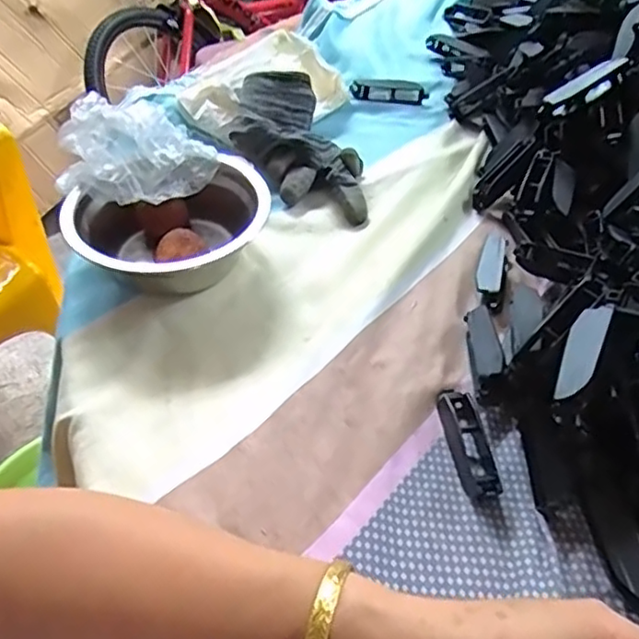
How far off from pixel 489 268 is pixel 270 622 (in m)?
0.289

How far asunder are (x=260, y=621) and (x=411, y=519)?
0.117 metres

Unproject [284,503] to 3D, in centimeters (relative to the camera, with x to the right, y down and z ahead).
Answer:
(-1.8, 9.4, 33.4)

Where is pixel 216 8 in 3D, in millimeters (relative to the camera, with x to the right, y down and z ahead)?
(-357, -1080, 2264)

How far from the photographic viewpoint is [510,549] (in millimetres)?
328

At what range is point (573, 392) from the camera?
0.324 meters

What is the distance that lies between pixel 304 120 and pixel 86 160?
202 millimetres

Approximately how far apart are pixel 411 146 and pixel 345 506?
1.213 ft

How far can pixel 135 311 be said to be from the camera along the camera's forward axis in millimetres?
438

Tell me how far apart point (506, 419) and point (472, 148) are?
11.58 inches

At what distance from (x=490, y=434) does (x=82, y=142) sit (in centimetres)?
33.4

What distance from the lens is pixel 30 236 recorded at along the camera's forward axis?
1144 millimetres

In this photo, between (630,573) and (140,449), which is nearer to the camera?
(630,573)

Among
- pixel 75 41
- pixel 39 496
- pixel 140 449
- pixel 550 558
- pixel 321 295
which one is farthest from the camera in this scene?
pixel 75 41

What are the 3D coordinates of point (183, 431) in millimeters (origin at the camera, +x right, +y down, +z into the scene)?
(-77, 64, 371)

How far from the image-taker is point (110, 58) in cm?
196.5

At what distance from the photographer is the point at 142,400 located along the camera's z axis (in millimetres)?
388

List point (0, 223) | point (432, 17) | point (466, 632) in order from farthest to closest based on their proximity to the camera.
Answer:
point (0, 223) → point (432, 17) → point (466, 632)

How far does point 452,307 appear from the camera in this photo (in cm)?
44.6

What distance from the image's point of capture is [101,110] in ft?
1.484

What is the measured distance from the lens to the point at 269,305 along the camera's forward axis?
44.4 cm

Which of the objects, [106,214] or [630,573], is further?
[106,214]

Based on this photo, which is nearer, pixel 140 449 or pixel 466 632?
pixel 466 632
